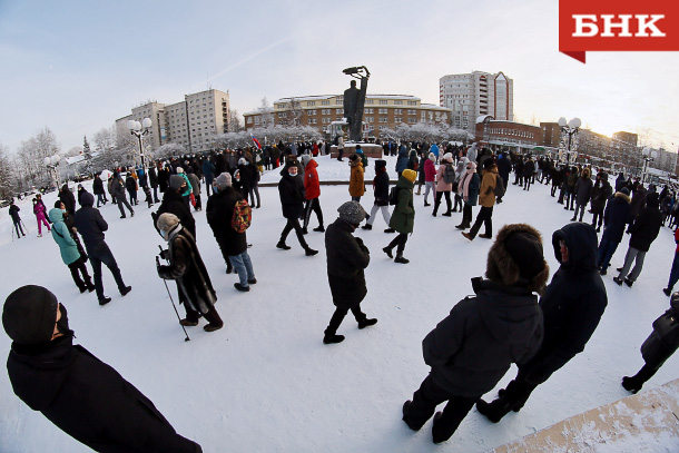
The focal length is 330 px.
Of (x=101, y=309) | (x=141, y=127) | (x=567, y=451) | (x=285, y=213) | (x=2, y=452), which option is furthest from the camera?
(x=141, y=127)

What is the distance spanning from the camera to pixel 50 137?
69.4m

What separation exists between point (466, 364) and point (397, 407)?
1.16 meters

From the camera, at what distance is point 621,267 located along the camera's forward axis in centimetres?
597

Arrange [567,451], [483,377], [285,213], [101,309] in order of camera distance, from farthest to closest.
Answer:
[285,213]
[101,309]
[483,377]
[567,451]

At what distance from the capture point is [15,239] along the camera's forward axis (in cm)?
1277

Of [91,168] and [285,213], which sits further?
[91,168]

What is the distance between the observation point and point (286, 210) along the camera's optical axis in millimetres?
6156

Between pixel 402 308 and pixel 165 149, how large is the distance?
7403 cm

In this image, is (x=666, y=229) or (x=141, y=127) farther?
(x=141, y=127)

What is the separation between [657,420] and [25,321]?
310 centimetres

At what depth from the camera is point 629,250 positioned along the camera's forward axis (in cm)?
543

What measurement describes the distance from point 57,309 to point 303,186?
200 inches

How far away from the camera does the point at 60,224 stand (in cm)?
519

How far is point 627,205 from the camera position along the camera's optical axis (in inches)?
218

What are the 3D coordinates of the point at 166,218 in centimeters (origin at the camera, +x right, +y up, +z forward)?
(-189, 9, 361)

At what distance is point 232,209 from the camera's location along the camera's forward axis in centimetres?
457

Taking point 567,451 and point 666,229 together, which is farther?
point 666,229

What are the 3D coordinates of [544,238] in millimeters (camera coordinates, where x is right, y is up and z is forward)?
(4717, -281, 7570)

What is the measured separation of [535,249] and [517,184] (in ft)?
55.1

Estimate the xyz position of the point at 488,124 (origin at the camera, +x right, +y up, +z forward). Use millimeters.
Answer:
(32690, 22528, 72500)

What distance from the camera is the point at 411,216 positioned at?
5.48 m

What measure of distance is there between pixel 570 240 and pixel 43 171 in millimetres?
79878
